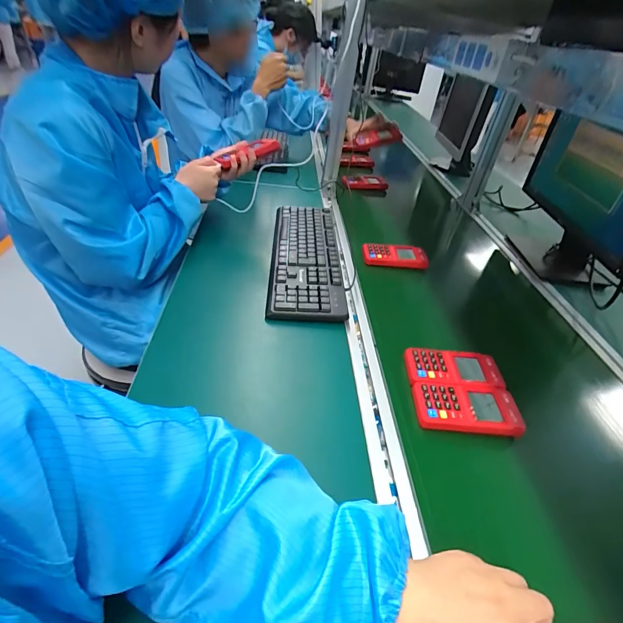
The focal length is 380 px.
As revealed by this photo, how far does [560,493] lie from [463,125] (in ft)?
5.67

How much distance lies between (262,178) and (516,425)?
94.1cm

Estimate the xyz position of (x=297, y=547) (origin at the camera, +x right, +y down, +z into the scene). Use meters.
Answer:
(-0.011, 0.181, 0.291)

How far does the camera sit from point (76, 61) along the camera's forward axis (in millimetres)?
631

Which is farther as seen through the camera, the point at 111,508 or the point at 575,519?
the point at 575,519

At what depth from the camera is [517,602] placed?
30.2 cm

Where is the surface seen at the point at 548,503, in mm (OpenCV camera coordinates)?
(1131, 916, 1815)

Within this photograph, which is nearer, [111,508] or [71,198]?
[111,508]

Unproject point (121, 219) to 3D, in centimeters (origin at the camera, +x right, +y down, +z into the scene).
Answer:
(-33.0, -16.0, 66.0)

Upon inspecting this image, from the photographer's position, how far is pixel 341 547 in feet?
0.97

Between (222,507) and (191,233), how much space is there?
1.975 feet

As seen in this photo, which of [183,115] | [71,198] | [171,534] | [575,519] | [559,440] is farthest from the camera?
[559,440]

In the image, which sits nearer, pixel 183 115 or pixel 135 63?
pixel 135 63

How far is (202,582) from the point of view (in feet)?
0.96

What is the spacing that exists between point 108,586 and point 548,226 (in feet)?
4.37

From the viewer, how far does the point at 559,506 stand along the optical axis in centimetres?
178.9

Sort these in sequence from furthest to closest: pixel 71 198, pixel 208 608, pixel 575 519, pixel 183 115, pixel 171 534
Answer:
1. pixel 575 519
2. pixel 183 115
3. pixel 71 198
4. pixel 208 608
5. pixel 171 534

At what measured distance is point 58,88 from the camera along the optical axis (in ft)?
1.89

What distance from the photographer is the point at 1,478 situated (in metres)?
0.17

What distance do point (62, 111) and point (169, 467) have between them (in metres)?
0.57

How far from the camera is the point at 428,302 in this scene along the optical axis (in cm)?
175.0

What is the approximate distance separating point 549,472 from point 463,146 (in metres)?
1.61

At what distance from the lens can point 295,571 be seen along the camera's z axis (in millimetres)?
282
